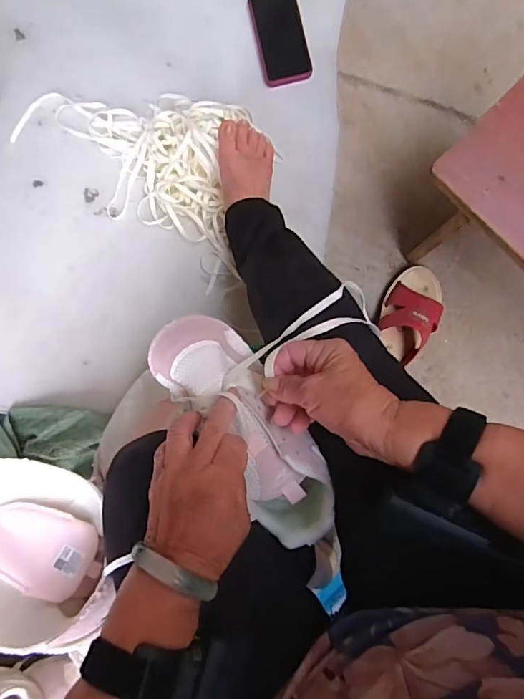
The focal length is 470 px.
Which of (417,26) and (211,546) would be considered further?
(417,26)

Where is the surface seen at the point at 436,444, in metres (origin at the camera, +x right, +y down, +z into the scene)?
(0.109, 0.059, 0.300)

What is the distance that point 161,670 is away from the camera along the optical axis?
0.292m

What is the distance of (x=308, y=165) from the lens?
0.795 meters

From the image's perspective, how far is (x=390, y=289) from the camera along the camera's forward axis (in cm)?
77.0

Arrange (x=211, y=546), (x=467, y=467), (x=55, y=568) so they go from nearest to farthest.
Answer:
(x=467, y=467) → (x=211, y=546) → (x=55, y=568)

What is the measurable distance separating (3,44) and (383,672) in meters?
1.049

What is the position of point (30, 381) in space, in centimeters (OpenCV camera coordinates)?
(-38.5, 5.3, 77.0)

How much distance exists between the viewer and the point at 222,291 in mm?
775

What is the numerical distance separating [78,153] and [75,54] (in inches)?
7.38

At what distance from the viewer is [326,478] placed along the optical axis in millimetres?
428

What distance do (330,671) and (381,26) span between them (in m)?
0.935

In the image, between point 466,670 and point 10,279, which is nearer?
point 466,670

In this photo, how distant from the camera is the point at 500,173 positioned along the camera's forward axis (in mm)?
525

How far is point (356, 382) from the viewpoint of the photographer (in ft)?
1.112

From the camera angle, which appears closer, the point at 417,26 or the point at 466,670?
the point at 466,670

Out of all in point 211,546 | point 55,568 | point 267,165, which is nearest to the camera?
point 211,546

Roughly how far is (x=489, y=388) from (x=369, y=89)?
1.775 feet

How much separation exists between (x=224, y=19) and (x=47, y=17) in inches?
12.64

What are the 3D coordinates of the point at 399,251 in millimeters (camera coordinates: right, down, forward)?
(227, -164, 783)

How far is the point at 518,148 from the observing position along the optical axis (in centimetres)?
52.7

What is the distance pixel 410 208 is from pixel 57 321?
0.622 meters

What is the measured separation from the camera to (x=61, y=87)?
0.801m
